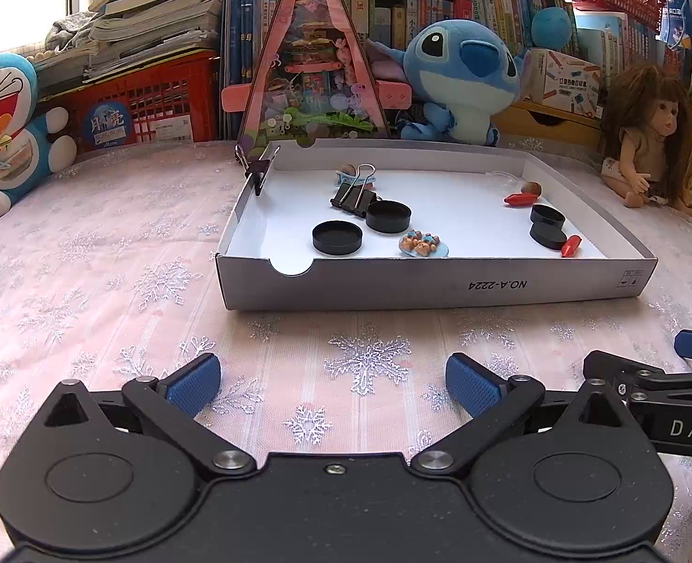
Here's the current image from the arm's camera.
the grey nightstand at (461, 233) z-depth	not in the image
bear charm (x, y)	(424, 245)
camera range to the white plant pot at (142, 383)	not found
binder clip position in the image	(354, 198)
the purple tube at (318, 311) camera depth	no purple tube in view
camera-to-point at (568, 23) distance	344mm
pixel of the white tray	(431, 289)
